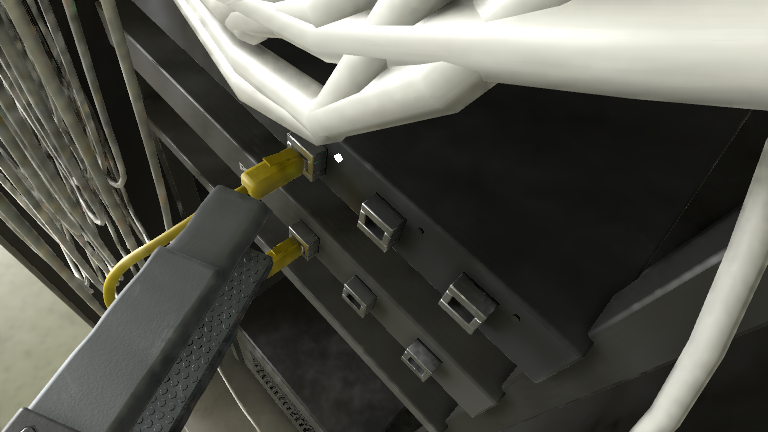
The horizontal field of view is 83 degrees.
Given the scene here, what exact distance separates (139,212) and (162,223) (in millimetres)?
68

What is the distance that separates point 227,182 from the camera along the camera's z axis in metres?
0.46

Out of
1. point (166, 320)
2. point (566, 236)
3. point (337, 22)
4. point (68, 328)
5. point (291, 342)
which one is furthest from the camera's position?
point (68, 328)

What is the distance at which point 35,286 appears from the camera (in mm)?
1481

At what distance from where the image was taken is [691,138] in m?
0.28

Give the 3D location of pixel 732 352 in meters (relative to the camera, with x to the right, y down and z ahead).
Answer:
(0.253, 0.099, 0.314)

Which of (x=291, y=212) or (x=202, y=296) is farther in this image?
(x=291, y=212)

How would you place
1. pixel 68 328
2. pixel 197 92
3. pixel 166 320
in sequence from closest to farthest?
pixel 166 320 → pixel 197 92 → pixel 68 328

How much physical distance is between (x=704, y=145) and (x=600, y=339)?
0.18 meters

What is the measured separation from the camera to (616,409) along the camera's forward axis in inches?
15.81

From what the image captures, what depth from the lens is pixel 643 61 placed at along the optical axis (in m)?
0.02

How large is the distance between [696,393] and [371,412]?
981 mm

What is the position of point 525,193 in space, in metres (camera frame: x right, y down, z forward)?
(0.074, -0.012, 0.225)

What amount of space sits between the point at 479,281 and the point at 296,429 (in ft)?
4.18

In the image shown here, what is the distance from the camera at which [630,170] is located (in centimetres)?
25.0

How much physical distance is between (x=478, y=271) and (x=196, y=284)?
0.12 meters

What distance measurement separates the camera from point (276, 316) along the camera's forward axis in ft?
3.46

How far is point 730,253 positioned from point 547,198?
158mm

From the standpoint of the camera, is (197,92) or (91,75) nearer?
(91,75)

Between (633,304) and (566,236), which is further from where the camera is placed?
(566,236)

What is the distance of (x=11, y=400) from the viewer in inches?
50.68

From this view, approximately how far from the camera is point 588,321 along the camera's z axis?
18.9cm

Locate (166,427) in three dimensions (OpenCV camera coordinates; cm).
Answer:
(-8.6, 8.4, 17.1)
